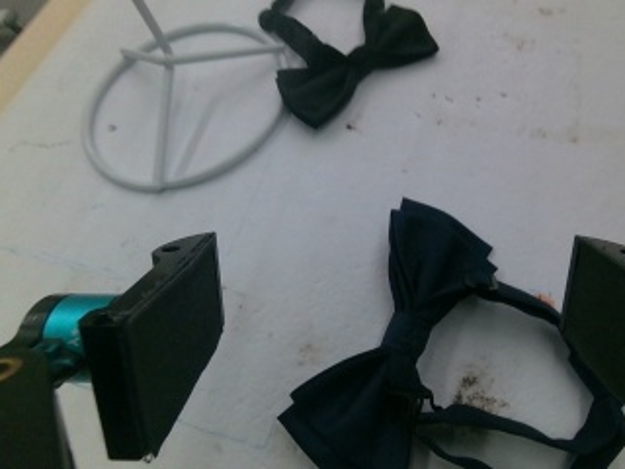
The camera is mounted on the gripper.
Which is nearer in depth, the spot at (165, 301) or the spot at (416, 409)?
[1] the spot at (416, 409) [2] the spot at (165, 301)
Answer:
[2] the spot at (165, 301)
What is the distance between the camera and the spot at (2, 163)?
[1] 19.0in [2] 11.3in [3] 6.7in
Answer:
[2] 11.3in
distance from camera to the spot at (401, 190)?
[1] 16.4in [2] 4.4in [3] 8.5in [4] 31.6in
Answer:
[3] 8.5in
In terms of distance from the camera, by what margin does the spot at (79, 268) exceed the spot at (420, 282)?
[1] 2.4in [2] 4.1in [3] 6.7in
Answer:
[1] 2.4in
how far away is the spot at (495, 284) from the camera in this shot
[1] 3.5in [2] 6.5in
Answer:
[2] 6.5in
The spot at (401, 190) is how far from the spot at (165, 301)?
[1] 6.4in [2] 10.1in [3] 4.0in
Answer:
[1] 6.4in
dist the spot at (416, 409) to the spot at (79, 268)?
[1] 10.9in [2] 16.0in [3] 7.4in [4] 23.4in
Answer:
[3] 7.4in
